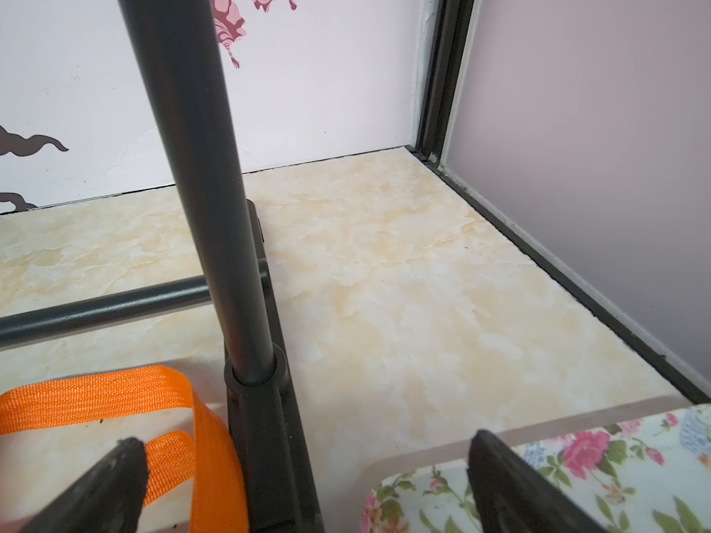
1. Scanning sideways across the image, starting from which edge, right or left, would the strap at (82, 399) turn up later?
right
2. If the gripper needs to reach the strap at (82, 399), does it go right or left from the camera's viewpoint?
left
